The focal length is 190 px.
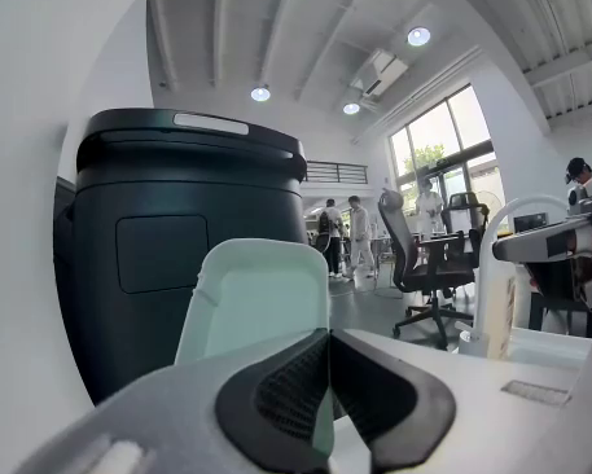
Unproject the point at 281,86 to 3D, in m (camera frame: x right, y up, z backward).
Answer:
(-0.570, 4.658, -5.177)

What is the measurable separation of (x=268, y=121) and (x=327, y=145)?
6.623ft

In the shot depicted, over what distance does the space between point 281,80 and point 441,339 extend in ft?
22.165

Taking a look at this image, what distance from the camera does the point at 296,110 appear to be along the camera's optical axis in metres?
5.577

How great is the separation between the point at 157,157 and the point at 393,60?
5.693 m

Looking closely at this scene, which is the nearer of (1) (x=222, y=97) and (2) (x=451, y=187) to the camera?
(2) (x=451, y=187)

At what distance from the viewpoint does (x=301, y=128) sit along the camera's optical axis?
5.712m

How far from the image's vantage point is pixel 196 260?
12.93 inches

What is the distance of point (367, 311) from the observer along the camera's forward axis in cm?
196.5

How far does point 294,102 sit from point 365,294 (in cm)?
601.0

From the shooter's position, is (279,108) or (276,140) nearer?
(276,140)

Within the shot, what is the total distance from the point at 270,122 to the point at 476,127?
5.433m

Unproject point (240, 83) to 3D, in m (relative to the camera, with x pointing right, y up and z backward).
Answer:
(-1.796, 4.543, -4.914)

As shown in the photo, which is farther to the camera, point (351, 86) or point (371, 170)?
point (371, 170)

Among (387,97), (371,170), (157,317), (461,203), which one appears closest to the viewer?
(157,317)

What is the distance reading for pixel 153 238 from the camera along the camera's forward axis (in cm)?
29.8

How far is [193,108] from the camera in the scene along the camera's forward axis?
463.2 centimetres

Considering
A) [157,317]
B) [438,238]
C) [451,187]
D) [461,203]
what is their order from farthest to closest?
[451,187] > [461,203] > [438,238] > [157,317]

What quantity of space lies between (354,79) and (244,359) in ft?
20.978

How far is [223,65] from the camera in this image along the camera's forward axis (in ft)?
13.941

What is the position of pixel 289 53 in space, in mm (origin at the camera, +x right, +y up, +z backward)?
(-325, 4669, -3897)

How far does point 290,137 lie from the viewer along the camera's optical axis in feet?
1.302

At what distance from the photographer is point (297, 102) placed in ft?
18.217
